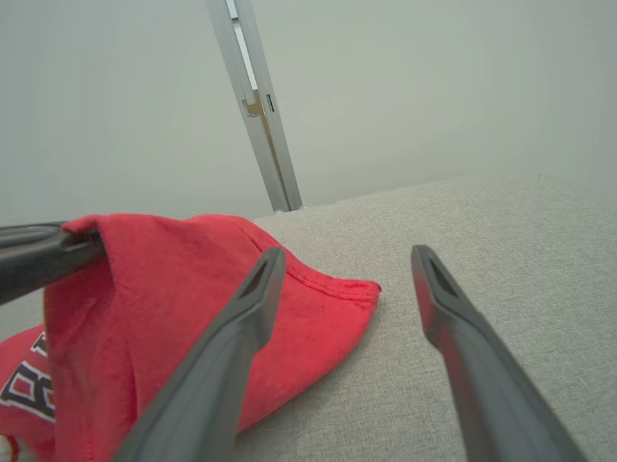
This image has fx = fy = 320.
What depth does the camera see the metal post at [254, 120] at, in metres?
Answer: Measured from the camera, the metal post at [254, 120] is 0.685 metres away.
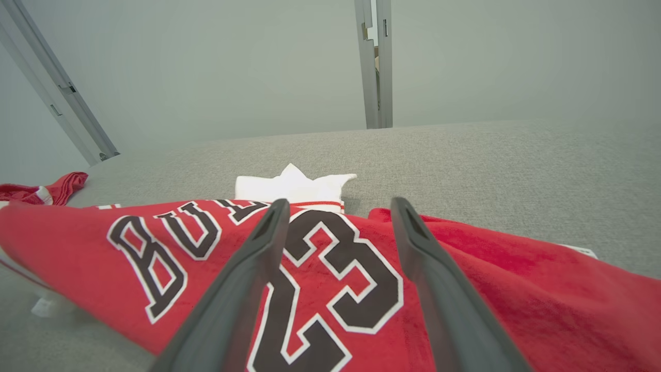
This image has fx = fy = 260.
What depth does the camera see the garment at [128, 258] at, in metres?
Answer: Measured from the camera, the garment at [128, 258] is 0.157 metres away.
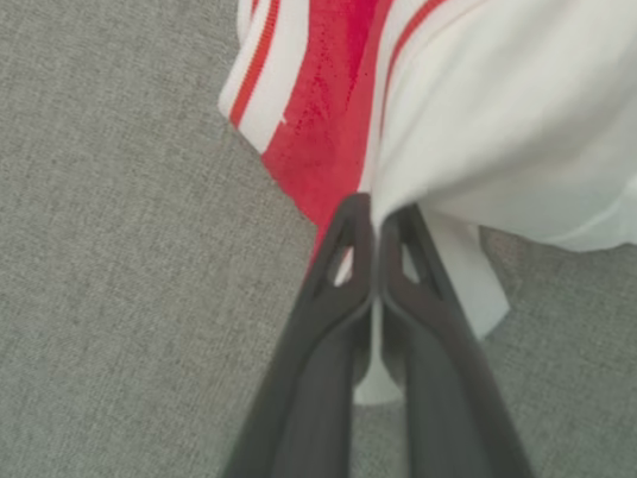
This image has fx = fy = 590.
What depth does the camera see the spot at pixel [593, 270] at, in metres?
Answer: Measured from the camera, the spot at pixel [593, 270] is 0.155 metres away.
